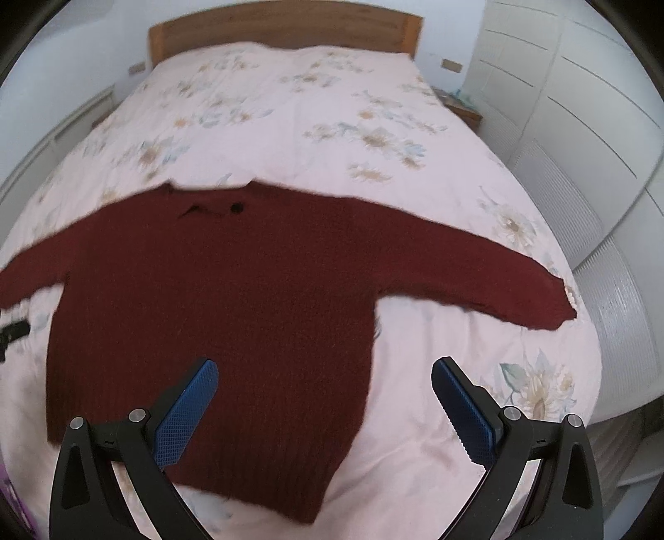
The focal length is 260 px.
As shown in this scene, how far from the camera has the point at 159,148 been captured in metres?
0.492

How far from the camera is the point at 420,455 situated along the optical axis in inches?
8.83

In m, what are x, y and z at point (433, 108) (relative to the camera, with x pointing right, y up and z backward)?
(0.439, 0.725, -0.818)

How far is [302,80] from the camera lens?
2.735 feet

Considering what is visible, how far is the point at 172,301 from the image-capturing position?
0.936 ft

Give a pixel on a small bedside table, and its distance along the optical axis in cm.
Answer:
[463, 110], 127.3 cm

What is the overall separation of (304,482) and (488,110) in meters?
2.086

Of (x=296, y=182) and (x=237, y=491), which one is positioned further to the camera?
(x=296, y=182)

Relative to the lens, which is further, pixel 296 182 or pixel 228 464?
pixel 296 182

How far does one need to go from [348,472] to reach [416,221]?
0.367 m

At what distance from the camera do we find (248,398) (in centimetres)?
23.9

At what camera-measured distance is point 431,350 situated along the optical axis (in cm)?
29.2

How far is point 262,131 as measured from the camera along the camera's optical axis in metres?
0.538

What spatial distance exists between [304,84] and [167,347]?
1044mm

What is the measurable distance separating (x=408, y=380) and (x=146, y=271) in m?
0.379

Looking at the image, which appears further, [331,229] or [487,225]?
[487,225]

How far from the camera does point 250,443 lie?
214mm

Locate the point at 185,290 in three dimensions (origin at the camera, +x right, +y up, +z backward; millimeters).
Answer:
(-184, -9, -295)

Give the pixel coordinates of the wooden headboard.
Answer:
(286,29)
